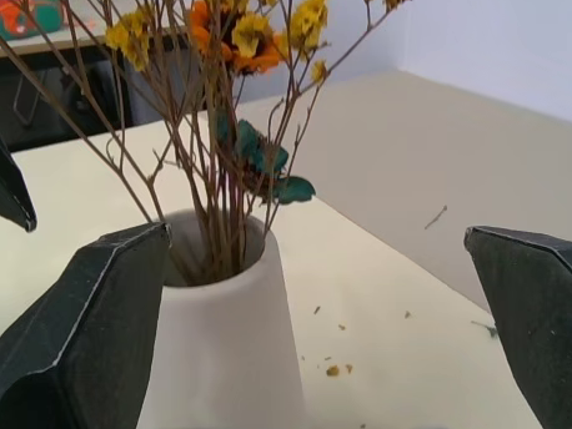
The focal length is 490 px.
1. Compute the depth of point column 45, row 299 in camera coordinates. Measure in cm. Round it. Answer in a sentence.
The distance from the camera to point column 45, row 299 is 7 centimeters.
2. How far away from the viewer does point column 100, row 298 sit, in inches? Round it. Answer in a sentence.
From where the picture was taken, point column 100, row 298 is about 3 inches away.
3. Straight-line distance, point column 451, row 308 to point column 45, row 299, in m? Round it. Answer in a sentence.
Taking depth into account, point column 451, row 308 and point column 45, row 299 are 0.34 meters apart.
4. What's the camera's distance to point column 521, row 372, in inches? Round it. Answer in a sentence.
Looking through the camera, point column 521, row 372 is about 3 inches away.
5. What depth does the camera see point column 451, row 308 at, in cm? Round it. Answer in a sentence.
Point column 451, row 308 sits 36 centimeters from the camera.
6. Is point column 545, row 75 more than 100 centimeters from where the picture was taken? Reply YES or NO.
NO
